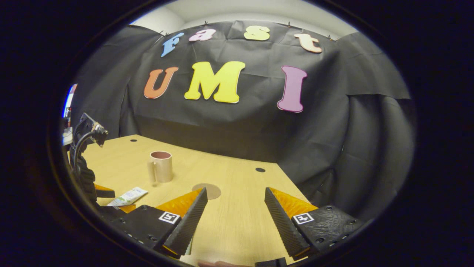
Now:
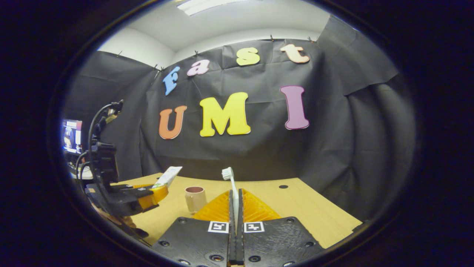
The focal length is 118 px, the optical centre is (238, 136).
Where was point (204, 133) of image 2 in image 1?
[189, 96]
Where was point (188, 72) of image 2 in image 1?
[190, 38]
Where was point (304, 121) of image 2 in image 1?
[298, 105]
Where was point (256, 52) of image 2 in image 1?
[267, 31]
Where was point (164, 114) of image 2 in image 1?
[154, 73]
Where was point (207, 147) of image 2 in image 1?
[188, 111]
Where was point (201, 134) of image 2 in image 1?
[186, 96]
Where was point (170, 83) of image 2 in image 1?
[169, 46]
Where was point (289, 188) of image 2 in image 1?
[265, 172]
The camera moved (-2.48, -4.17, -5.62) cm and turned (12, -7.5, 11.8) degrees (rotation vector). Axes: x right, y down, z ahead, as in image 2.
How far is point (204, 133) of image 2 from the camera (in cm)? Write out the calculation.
Same point in image 1: (189, 96)
Lens distortion: too large to triangulate
Depth by eye ≈ 82.1 cm
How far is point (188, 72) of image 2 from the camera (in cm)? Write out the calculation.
Same point in image 1: (190, 38)
Lens distortion: too large to triangulate
Depth by eye ≈ 91.8 cm
